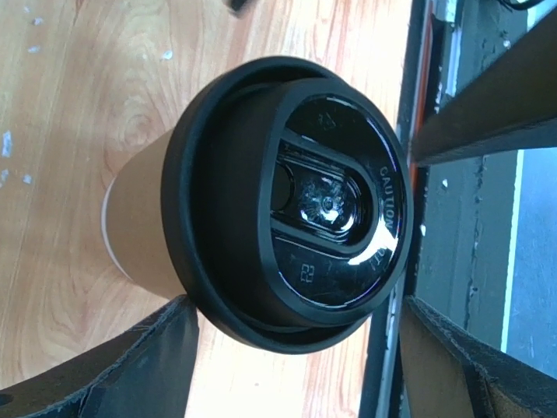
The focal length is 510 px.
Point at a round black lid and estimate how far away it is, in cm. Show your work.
Location: (289, 192)
Endpoints: (251, 62), (320, 349)
Size in pixels = sqrt((320 - 251)^2 + (349 - 62)^2) = 295 px
True size ≈ 8.4 cm
Distance = focal length * true size / size in pixels = 510 * 8.4 / 295 = 14.5 cm
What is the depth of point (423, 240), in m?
0.35
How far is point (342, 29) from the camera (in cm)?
29.9
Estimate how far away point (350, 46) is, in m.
0.30
